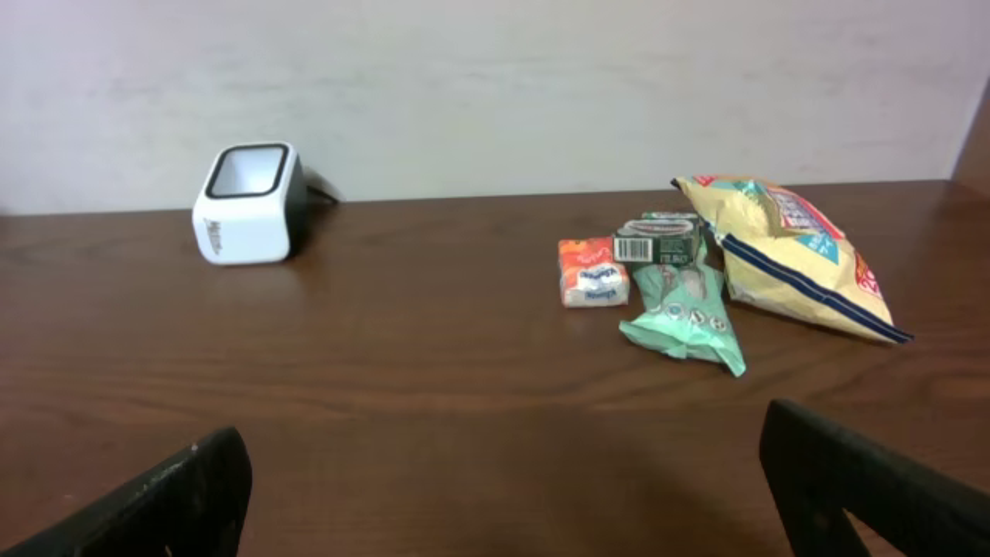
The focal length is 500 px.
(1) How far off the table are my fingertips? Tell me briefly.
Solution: The tips are 165 mm up.
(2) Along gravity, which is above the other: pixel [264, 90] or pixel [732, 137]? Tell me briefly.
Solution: It's pixel [264, 90].
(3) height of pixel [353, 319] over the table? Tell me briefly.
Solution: It's 0 mm up.
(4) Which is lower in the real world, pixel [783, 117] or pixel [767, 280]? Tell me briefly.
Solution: It's pixel [767, 280].
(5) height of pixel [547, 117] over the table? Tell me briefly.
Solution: Its height is 94 mm.
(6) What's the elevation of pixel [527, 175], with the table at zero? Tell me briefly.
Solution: It's 26 mm up.
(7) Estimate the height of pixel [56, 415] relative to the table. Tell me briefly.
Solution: Its height is 0 mm.
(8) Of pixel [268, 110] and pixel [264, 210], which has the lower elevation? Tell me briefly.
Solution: It's pixel [264, 210].
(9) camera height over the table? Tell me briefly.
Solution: The camera is at 245 mm.
